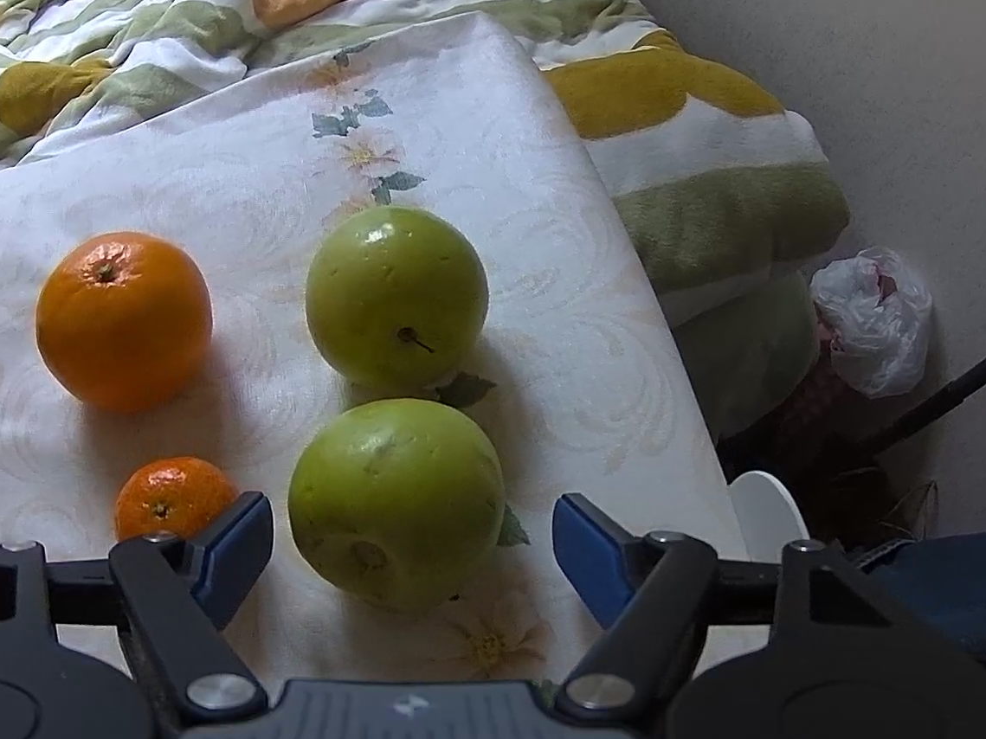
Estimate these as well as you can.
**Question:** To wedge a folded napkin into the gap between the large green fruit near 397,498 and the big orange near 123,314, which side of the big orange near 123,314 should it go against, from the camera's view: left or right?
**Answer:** Right

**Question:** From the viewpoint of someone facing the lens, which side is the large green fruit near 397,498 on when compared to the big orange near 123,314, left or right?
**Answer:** Left

